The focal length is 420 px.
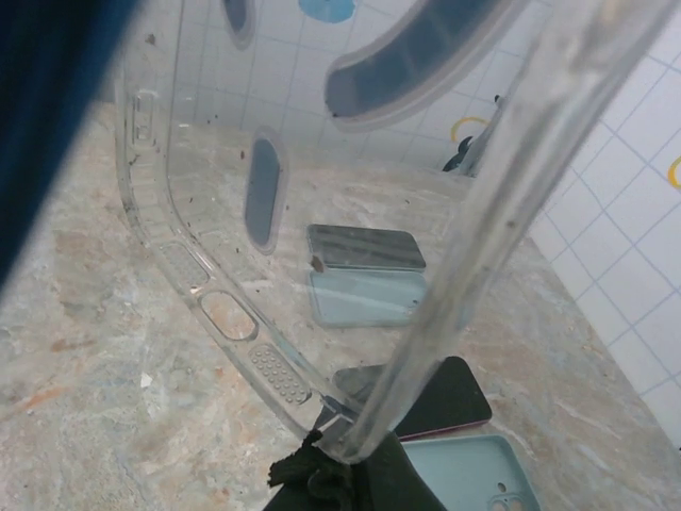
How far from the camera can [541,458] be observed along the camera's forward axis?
385mm

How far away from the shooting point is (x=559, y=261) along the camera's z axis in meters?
0.641

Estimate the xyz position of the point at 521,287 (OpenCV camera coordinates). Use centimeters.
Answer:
(24.5, 4.4, 57.3)

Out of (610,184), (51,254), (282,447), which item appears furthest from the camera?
(610,184)

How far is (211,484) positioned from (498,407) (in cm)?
27.6

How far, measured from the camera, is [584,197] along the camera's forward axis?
61.1cm

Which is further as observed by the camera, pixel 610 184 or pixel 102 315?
pixel 610 184

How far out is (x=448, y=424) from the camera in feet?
1.210

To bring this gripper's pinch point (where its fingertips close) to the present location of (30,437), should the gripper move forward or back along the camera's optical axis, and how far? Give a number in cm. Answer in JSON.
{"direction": "forward", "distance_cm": 17.8}

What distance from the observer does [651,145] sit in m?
0.527

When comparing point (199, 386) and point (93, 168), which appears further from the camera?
point (93, 168)

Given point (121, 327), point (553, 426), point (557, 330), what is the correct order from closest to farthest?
point (121, 327), point (553, 426), point (557, 330)

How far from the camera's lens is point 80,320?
34.0 cm

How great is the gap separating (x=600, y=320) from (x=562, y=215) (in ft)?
0.563

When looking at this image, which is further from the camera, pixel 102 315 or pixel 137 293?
pixel 137 293

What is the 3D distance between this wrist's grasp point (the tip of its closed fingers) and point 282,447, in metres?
0.256

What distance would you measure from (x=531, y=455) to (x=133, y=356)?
14.31 inches

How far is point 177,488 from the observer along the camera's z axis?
0.912 ft

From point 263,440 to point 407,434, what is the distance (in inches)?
4.72

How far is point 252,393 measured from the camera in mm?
343

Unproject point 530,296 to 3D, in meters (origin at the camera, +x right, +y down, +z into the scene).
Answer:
(0.253, 0.055, 0.565)

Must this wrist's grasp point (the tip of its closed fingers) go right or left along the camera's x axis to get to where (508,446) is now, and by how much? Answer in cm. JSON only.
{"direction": "right", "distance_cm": 14.7}

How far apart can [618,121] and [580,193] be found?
0.351 ft

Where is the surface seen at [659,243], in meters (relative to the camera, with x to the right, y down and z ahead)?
(0.387, -0.016, 0.506)

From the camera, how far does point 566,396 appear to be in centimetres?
45.3

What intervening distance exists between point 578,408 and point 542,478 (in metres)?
0.111

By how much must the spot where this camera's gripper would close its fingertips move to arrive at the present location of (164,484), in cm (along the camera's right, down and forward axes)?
(-12.3, 11.9, 18.2)
